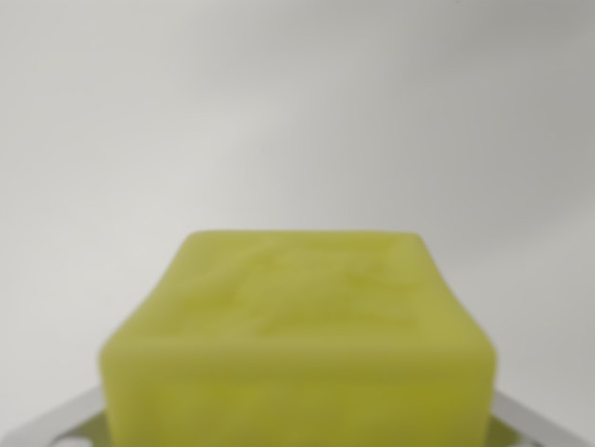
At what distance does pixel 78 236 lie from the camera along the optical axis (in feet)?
1.073

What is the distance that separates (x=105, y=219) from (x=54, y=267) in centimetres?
5.3

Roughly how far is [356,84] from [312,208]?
3.27 inches

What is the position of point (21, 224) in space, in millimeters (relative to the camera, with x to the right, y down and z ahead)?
(-187, 1, 326)

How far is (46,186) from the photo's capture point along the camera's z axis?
0.317 metres

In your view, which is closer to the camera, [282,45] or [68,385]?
[282,45]

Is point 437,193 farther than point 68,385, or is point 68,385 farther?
point 68,385

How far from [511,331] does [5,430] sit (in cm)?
39.1

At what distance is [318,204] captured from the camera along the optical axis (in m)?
0.316

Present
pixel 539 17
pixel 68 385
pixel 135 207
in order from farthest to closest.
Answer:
pixel 68 385 > pixel 135 207 > pixel 539 17

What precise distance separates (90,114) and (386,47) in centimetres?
18.8

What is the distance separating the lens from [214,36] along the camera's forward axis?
287mm

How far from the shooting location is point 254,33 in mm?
286

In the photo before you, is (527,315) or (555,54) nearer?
(555,54)

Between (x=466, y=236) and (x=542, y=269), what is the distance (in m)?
0.058

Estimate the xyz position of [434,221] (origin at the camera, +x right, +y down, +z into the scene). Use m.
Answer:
(0.092, -0.002, 0.317)

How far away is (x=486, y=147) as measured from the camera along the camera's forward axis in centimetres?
30.1

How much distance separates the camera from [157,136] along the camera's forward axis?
1.003ft

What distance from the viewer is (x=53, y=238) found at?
1.076 feet

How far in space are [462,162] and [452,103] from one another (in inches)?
1.49

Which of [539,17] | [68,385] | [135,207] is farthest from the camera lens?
[68,385]

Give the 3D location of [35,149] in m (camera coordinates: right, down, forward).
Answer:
(-0.169, -0.047, 0.311)

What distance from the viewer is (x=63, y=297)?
341mm
